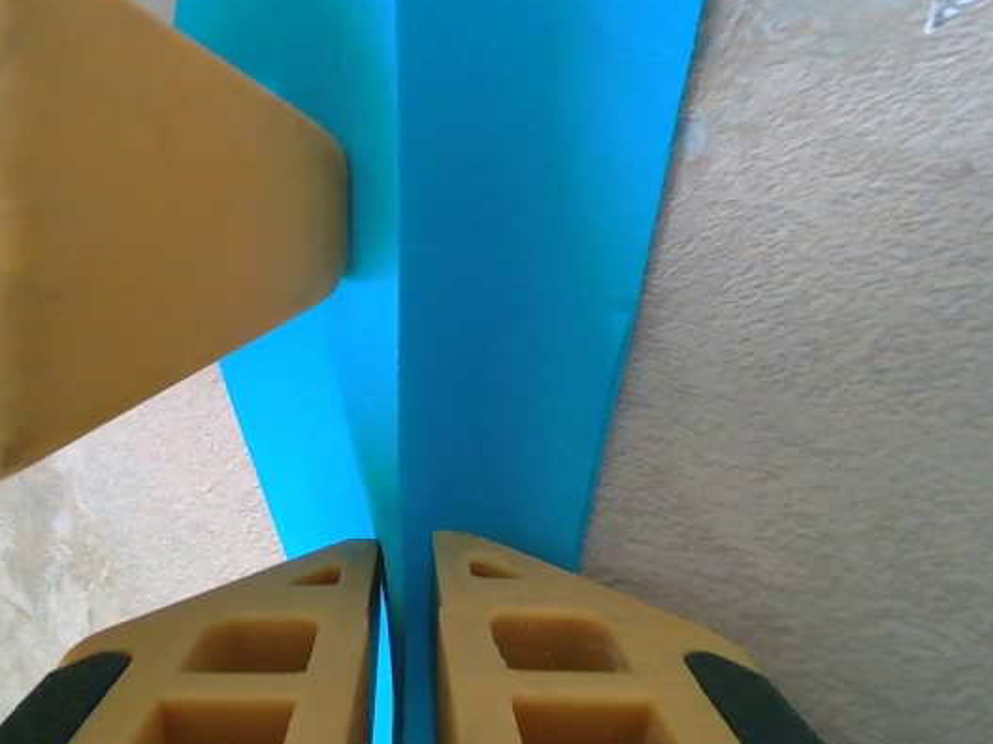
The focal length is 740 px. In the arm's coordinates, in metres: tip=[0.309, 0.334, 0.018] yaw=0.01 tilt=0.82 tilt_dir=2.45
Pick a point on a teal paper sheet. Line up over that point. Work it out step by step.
Teal paper sheet: at (485, 17)
Going straight down, the gripper lands at: (407, 568)
Offset right in the picture ≈ 0.015 m
Offset up in the picture ≈ 0.065 m
Picture right, in the arm's axes = (cos(yaw), sin(yaw)) = (cos(0.01), sin(0.01)) = (1.000, 0.010)
Picture up, in the arm's axes = (-sin(yaw), cos(yaw)) = (-0.010, 1.000)
Move = offset right × picture right + offset up × picture up = 0.015 × (1.000, 0.010) + 0.065 × (-0.010, 1.000) = (0.014, 0.065) m
Target = tip + move = (0.309, 0.334) + (0.014, 0.065) = (0.323, 0.399) m
Length of the move = √(0.014² + 0.065²) = 0.066 m
Lined up already (within 0.02 m)? 0.066 ≥ 0.02, so no
